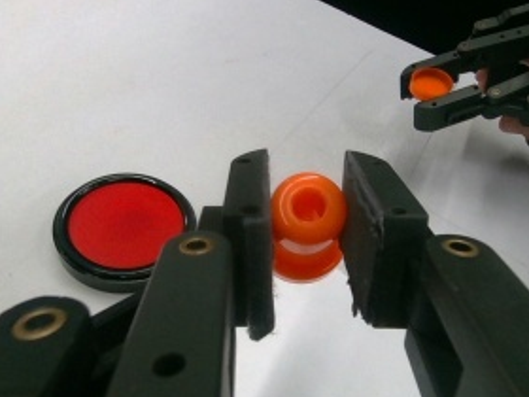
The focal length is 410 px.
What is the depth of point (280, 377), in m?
0.190
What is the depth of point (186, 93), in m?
0.303
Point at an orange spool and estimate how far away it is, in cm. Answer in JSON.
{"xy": [308, 205], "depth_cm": 10.6}
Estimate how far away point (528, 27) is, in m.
0.266
